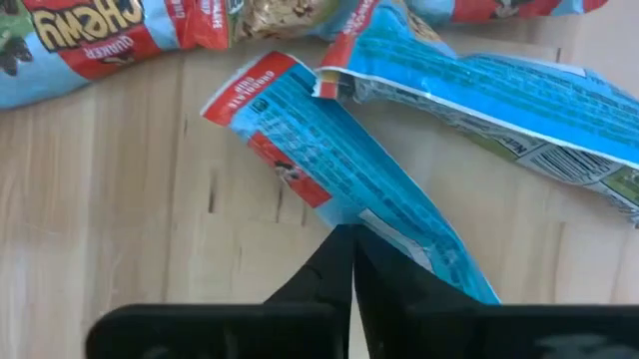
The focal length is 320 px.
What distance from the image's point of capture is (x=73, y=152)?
127 mm

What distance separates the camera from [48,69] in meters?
0.11

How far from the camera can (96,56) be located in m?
0.11

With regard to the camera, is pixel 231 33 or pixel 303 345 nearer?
pixel 303 345

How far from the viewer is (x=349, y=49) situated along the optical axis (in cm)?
9.3

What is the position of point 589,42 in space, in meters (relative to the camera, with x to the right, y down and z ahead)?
(0.095, -0.050, 0.114)

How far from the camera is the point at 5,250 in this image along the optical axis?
0.13m

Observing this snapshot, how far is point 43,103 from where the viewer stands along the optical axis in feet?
0.41

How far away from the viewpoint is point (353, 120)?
103mm

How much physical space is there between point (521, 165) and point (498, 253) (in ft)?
0.11

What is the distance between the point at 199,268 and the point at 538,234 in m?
0.13

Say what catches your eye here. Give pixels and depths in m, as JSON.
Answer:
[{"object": "red-wrapped bar", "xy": [129, 31], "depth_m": 0.105}, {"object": "blue granola bar", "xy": [339, 179], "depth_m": 0.100}]

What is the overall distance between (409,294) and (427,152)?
7.2cm

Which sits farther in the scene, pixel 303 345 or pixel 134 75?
pixel 134 75

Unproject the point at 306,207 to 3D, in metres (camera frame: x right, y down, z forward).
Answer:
(-0.006, 0.010, 0.127)

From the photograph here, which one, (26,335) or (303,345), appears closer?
(303,345)

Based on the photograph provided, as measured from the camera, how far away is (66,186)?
5.05 inches
